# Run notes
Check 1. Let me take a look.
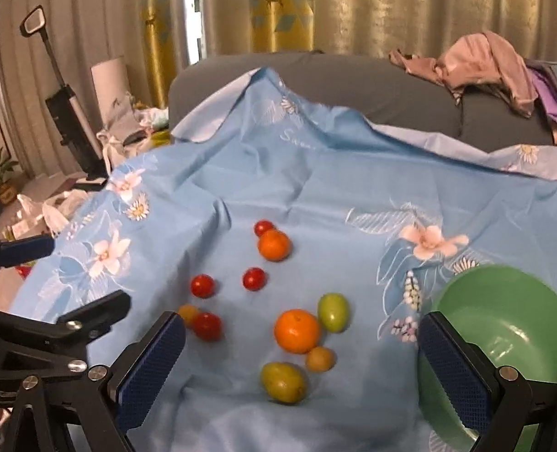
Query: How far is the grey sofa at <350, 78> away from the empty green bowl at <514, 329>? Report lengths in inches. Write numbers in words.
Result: Twenty-three inches
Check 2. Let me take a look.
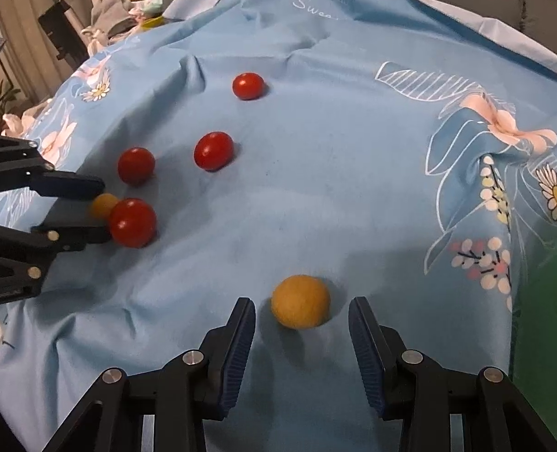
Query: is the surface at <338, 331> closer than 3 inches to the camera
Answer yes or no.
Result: No
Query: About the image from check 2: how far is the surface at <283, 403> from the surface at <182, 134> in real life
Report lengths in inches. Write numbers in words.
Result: Eight inches
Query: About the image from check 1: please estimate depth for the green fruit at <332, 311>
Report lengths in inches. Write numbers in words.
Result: Eleven inches
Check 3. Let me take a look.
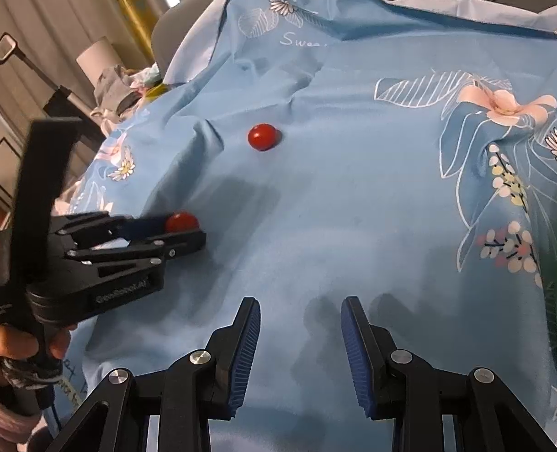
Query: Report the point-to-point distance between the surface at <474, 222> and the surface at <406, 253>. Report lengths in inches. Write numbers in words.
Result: Two inches
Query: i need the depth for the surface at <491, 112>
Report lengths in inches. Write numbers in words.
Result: Six inches
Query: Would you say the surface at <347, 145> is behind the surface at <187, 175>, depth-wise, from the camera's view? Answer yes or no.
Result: No
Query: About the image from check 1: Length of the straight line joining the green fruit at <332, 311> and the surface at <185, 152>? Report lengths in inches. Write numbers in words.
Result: Twenty inches
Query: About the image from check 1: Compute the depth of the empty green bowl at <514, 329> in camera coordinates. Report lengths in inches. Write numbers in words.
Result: Nine inches
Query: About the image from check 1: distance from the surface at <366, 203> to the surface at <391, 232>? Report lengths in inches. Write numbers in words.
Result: Three inches
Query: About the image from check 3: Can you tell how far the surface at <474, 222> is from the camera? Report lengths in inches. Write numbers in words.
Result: Six inches
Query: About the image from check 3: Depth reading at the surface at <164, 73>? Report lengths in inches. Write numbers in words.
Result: Twenty-three inches
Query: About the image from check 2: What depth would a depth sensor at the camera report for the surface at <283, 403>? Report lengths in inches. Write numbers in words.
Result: Four inches
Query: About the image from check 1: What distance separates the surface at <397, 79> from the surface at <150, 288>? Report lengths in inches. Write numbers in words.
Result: Twenty-five inches
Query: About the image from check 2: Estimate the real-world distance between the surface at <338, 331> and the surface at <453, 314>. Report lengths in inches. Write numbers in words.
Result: Two inches
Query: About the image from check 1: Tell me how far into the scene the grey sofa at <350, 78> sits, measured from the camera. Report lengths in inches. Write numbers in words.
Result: Twenty-two inches
